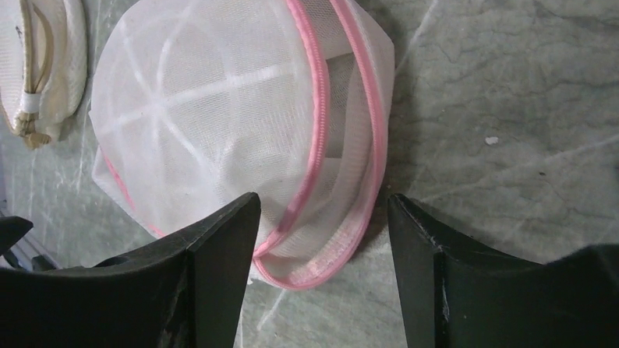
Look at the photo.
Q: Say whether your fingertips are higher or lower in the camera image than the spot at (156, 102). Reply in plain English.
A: The fingertips are lower in the camera image.
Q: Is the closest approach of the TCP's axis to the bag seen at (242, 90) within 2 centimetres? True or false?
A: False
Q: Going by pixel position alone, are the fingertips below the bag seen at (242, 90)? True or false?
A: True.
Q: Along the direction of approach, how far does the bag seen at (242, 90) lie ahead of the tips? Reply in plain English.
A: That'd be 2.8 centimetres.
